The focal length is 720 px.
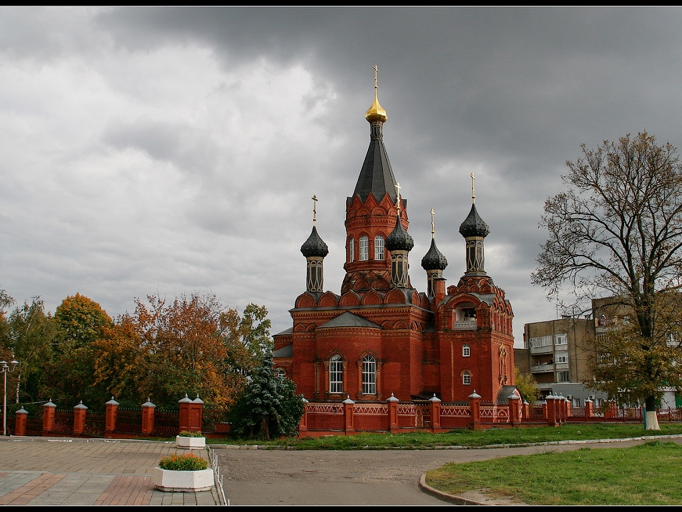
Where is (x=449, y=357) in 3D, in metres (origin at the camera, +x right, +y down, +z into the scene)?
(5.81, 5.43, 38.60)

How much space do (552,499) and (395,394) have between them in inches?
1077

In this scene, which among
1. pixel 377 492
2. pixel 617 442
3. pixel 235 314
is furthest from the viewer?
pixel 235 314

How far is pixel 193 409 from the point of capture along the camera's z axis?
26038mm

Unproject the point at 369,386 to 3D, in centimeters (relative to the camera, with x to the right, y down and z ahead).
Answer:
(149, 687, 3791)

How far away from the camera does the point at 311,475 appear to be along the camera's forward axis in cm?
1551

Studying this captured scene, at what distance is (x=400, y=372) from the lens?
38.3 metres

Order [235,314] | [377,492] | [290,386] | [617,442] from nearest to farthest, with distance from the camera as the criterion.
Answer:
1. [377,492]
2. [617,442]
3. [290,386]
4. [235,314]

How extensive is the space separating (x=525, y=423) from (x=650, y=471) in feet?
65.2

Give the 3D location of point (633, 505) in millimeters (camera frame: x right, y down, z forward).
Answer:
(4077, 3476, 10022)

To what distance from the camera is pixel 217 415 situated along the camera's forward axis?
93.2ft

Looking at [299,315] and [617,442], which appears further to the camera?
[299,315]

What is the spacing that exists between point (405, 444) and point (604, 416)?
16.8 m

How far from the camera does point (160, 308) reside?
104 feet

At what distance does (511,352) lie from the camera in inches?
1633

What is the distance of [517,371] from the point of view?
61556 millimetres

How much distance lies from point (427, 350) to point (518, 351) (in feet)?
103

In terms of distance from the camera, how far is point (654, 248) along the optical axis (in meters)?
26.0

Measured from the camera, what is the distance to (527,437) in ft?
80.4

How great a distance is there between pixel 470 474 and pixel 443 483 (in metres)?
1.11

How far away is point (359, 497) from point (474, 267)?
99.9 feet

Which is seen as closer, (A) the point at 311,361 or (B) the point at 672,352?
(B) the point at 672,352

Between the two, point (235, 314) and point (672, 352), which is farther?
point (235, 314)
